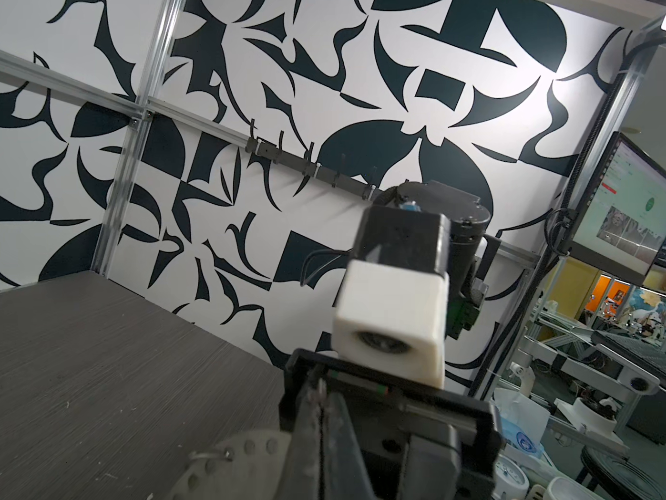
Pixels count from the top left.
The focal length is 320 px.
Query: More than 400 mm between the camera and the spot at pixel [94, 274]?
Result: yep
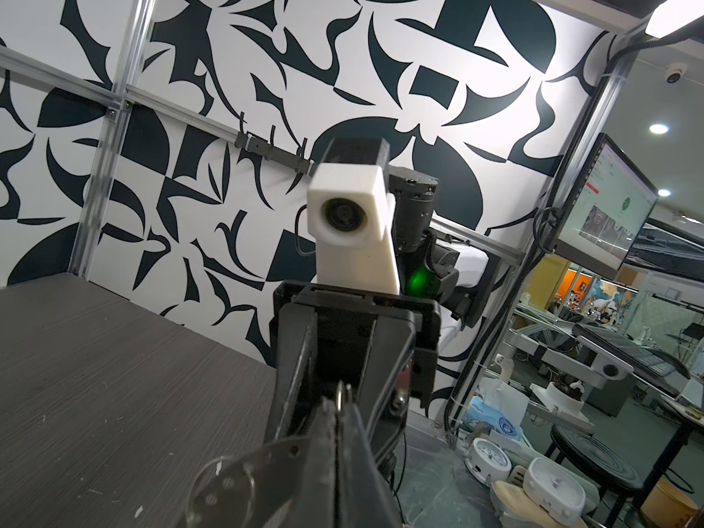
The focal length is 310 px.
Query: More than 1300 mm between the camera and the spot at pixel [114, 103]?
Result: nope
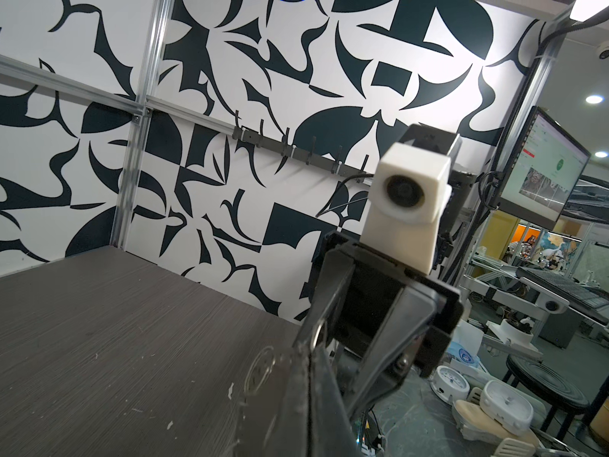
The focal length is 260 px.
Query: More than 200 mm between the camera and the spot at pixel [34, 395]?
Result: yep
